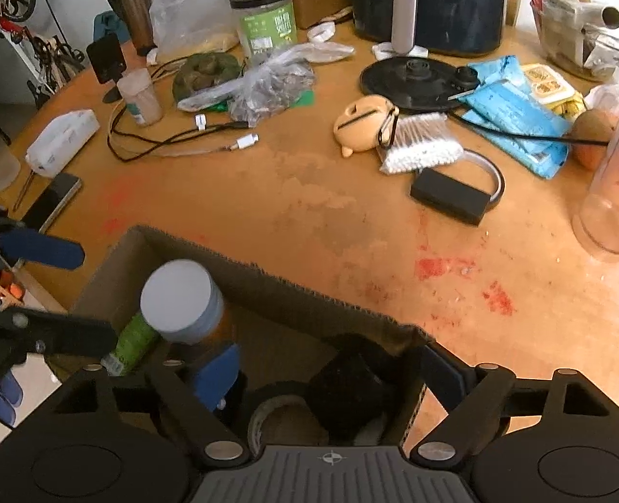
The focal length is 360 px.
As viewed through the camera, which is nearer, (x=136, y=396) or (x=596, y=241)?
(x=136, y=396)

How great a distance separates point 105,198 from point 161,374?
0.391 meters

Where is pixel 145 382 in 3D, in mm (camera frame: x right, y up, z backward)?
(-42, -33, -83)

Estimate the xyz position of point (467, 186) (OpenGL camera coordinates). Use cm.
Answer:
(13.8, 5.8, -29.6)

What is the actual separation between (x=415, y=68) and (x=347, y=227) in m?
0.249

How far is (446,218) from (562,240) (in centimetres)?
10.3

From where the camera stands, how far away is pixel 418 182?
1.010ft

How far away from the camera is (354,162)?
36.2 cm

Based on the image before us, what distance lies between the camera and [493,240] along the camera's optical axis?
268 mm

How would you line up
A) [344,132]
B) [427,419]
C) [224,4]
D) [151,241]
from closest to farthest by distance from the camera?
[427,419], [151,241], [344,132], [224,4]

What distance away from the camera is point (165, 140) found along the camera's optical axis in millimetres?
438

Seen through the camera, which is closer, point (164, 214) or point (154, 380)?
point (154, 380)

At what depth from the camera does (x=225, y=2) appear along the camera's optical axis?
50.9 centimetres

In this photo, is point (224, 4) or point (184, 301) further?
point (224, 4)

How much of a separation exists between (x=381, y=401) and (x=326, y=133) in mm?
295

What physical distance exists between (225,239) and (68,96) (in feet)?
2.089

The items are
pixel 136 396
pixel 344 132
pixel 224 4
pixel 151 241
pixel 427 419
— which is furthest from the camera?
pixel 224 4

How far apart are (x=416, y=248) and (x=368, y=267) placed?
42 mm

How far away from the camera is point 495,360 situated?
0.704 ft

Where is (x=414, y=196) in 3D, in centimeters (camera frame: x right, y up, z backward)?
(9.2, 4.9, -31.0)

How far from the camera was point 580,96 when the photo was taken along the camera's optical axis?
1.092ft

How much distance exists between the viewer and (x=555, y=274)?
23.3 cm

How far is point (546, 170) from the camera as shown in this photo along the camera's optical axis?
0.950ft
